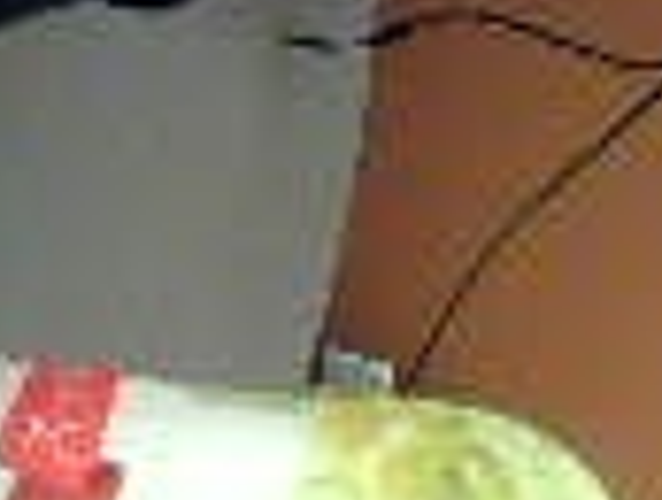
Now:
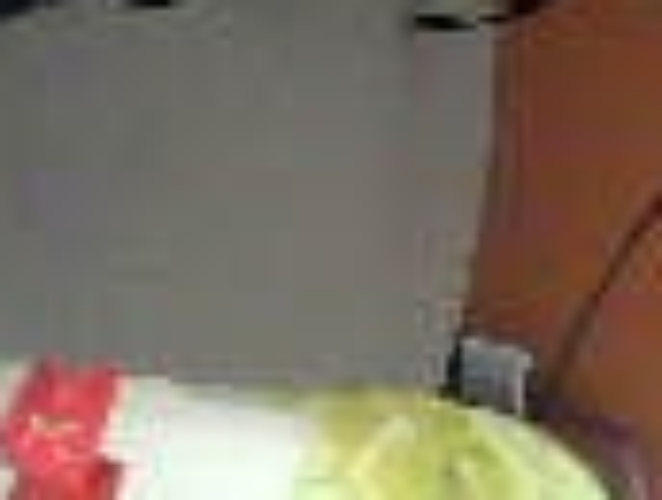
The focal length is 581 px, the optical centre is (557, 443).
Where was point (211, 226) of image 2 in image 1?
[81, 235]
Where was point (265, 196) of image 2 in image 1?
[132, 207]
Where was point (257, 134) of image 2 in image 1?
[129, 148]
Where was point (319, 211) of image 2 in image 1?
[183, 222]
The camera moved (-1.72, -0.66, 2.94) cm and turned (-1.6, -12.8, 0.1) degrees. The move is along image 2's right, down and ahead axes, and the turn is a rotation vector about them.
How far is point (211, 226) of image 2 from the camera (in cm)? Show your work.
Match in image 1: (81, 235)
Lens distortion: too large to triangulate
Depth: about 24.8 cm
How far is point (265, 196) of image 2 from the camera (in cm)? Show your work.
Match in image 1: (132, 207)
Lens distortion: too large to triangulate
Depth: about 28.0 cm
